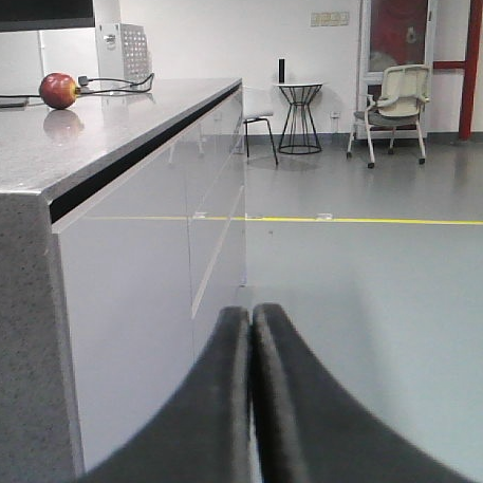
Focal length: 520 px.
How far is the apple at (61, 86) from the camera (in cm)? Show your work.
True size: about 8.2 cm
Edge pixels: (45, 103), (71, 77)
Apparent size = sqrt((71 - 45)^2 + (103 - 77)^2) = 37 px
Depth = focal length * true size / apparent size = 520 * 8.2 / 37 = 115.2 cm
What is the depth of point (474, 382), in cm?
161.3
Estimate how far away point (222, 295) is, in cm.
176.9
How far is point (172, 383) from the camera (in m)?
1.036
